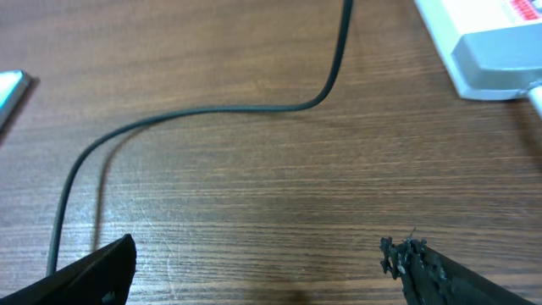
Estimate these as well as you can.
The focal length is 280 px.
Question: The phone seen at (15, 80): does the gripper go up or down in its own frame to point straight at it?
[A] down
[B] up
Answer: [B] up

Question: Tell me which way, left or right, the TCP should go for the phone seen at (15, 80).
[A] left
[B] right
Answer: [A] left

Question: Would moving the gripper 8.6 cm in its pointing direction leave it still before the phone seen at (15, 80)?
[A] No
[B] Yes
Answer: [B] Yes

